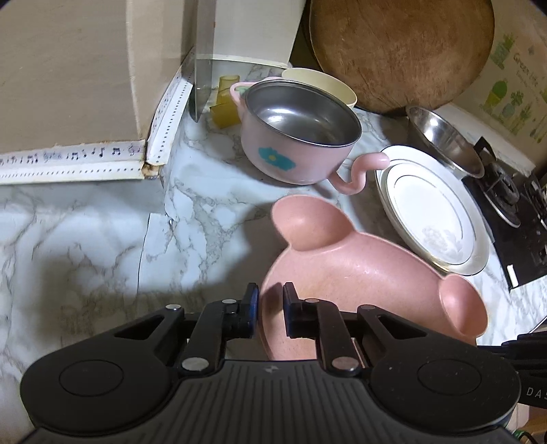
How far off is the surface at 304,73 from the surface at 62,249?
Roughly 15.6 in in a straight line.
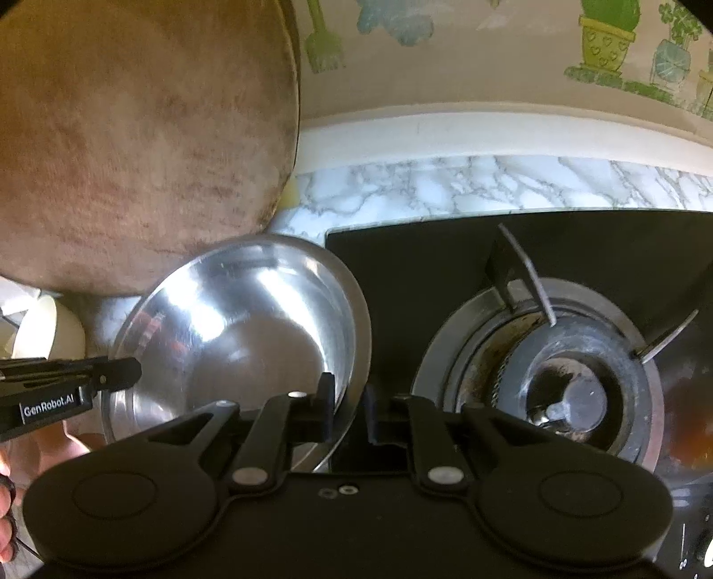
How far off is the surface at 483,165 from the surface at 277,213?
Roughly 8.5 in in a straight line.
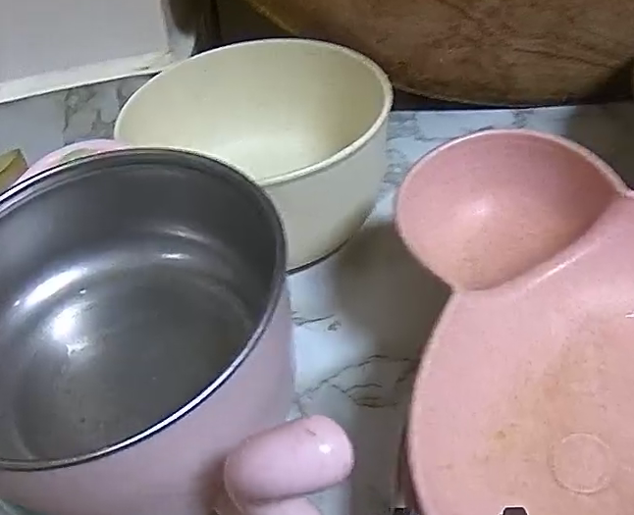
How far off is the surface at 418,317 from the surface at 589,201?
Roughly 3.2 in in a straight line.
